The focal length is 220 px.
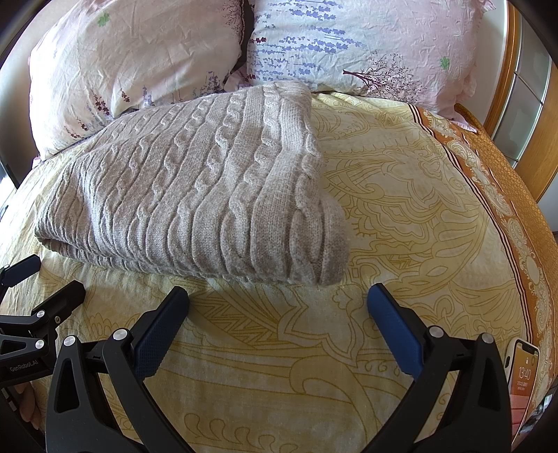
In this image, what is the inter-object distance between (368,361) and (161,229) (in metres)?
0.12

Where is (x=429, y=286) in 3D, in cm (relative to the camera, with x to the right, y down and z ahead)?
(9.6, 3.8, 10.8)

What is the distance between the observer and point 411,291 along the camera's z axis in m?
0.11

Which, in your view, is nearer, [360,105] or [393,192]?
[393,192]

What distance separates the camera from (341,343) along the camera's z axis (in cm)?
9.3

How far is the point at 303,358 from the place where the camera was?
0.09 metres

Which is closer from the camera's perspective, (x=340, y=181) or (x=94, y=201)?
(x=94, y=201)

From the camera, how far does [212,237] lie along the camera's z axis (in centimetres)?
7.6

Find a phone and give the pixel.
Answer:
(523, 376)

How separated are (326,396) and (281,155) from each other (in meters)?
0.12

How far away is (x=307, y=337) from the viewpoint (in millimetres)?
95

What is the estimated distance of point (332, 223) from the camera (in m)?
0.07

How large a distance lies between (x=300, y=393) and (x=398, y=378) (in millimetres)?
51

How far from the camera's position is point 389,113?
0.25 m

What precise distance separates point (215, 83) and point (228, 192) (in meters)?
0.29

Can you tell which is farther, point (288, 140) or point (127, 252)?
point (288, 140)

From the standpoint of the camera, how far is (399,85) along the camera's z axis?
23.8cm

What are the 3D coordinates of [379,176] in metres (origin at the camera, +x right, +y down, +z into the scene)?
(0.089, -0.044, 0.171)
